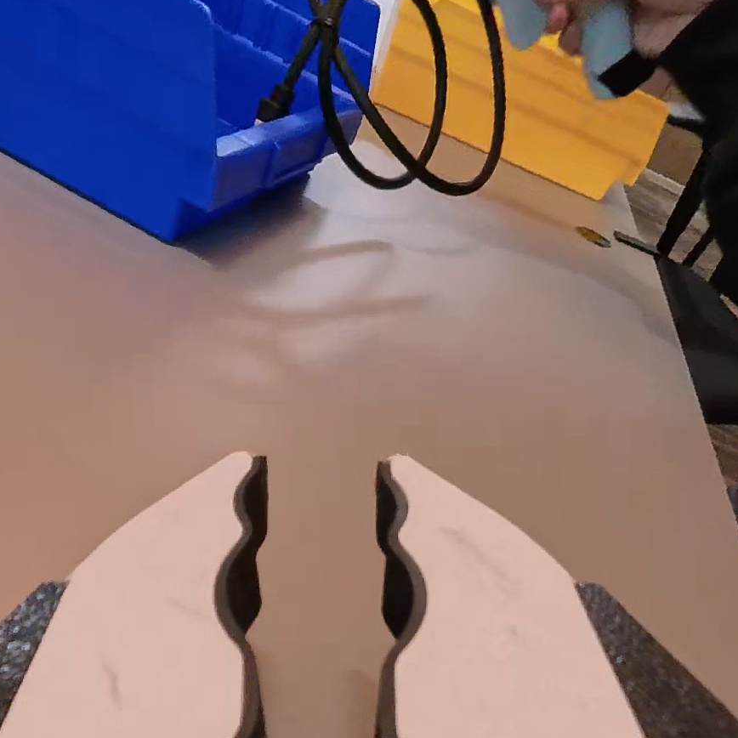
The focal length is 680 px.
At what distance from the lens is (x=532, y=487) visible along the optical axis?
1.010 ft

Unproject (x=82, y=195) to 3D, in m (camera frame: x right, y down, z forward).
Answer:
(-0.147, -0.080, 0.365)

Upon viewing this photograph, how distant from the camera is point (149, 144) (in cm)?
33.4

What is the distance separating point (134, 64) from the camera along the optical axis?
318 mm

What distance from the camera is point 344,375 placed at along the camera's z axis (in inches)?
12.79

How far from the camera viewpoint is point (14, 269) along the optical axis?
29.2 centimetres

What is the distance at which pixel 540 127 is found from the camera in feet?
2.495

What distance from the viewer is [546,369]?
1.355ft

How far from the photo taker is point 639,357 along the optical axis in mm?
482

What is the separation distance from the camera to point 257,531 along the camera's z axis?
0.122 m
